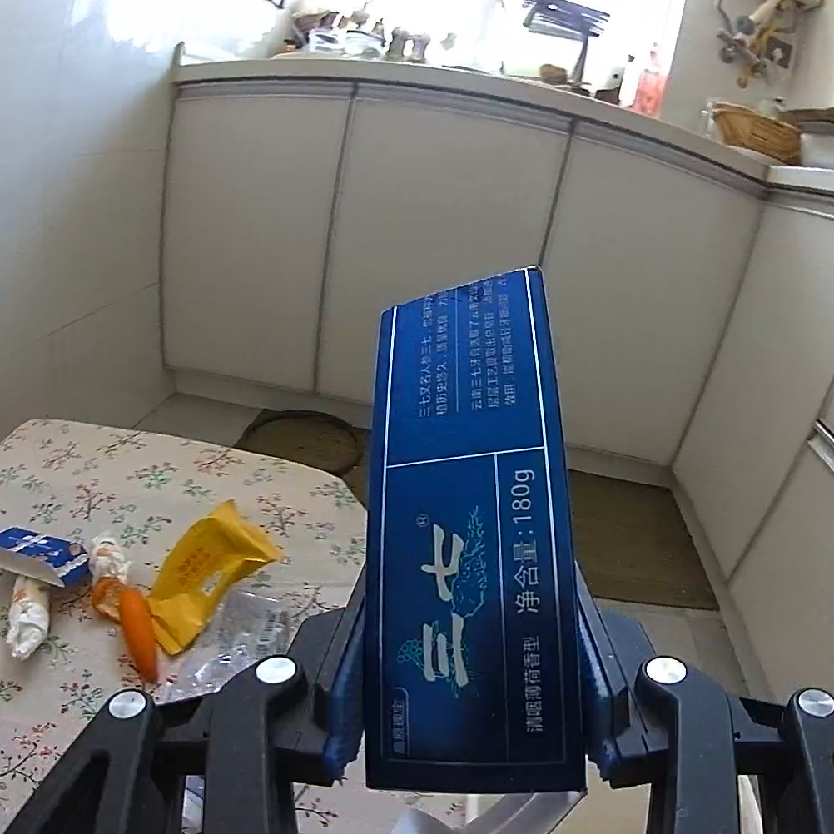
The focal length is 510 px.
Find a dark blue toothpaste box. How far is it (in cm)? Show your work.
Location: (483, 531)
Endpoints: (367, 540), (570, 528)
Size in pixels = sqrt((570 - 367)^2 + (540 - 528)^2) = 203 px
True size: about 3.9 cm
Depth = focal length * true size / size in pixels = 510 * 3.9 / 203 = 9.8 cm
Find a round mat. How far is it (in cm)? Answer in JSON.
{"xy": [308, 439], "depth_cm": 106.7}
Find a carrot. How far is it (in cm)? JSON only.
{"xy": [139, 631], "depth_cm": 29.8}
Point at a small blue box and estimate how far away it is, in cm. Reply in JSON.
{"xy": [37, 556], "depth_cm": 29.6}
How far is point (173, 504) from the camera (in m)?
0.43
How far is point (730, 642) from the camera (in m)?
0.78
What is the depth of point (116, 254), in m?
0.76
